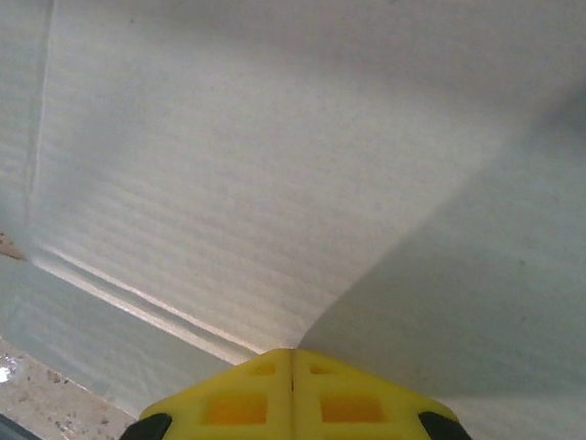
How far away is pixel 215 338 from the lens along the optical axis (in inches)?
4.01

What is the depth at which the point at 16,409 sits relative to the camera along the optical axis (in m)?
0.134

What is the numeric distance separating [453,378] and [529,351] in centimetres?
1.6

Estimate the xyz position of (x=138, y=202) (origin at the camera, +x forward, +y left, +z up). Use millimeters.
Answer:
(103, 40, 5)

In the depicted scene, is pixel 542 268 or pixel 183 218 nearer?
pixel 542 268

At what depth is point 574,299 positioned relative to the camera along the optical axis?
2.91 inches

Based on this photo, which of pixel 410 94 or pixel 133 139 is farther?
pixel 133 139

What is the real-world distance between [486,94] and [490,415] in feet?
0.211

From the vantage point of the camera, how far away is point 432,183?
79mm

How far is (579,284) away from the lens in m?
0.073

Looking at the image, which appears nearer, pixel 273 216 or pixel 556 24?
pixel 556 24

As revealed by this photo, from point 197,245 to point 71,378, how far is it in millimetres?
67

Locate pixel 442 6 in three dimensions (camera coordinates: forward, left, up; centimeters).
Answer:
(7.3, -2.7, 3.9)

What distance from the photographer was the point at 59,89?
0.344 feet

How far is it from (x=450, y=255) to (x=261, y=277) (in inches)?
1.65

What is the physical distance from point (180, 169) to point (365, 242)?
0.155 feet

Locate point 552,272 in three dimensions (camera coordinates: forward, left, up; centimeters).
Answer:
(7.4, -4.8, -1.0)

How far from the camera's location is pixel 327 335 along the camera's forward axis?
9.1 cm

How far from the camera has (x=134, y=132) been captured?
9.9cm

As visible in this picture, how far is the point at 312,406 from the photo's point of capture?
0.212ft
